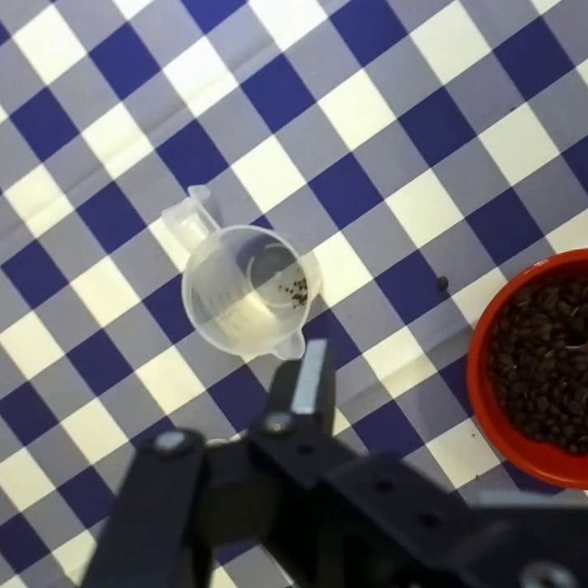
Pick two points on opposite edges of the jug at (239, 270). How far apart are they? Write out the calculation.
Physical span ≈ 9.3 cm
Opposite edges: (200, 334), (266, 229)
Span in the image = √((266 − 200)² + (334 − 229)²) = 124 px
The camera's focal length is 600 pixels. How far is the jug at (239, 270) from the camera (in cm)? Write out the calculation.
Distance from the camera = focal length × physical span / span in the image = 600 × 9.3 / 124 = 45.0 cm
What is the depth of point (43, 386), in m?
0.498
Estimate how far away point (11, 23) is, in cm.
45.1
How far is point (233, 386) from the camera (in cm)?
48.0
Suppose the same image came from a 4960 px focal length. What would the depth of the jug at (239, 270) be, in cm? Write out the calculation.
Distance from the camera = focal length × physical span / span in the image = 4960 × 9.3 / 124 = 372.0 cm
